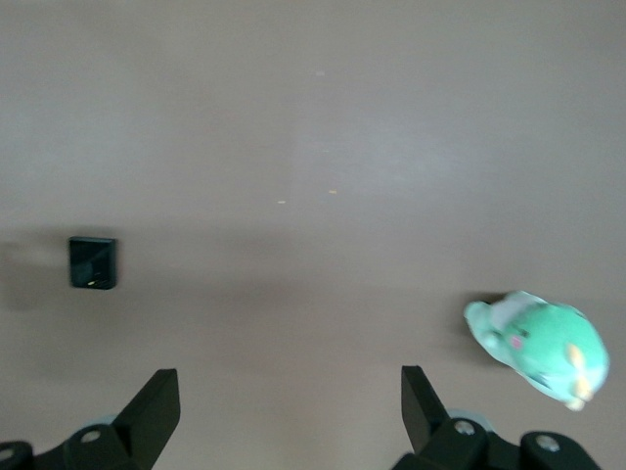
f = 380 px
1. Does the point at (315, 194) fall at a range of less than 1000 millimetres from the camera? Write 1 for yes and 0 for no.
1
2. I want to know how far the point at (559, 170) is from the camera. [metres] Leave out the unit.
0.567
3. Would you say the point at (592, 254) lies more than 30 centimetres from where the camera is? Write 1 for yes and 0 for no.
1
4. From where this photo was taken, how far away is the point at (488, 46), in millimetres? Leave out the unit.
550
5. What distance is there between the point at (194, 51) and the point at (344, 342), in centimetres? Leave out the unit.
51.1
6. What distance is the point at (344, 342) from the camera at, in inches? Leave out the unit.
24.3
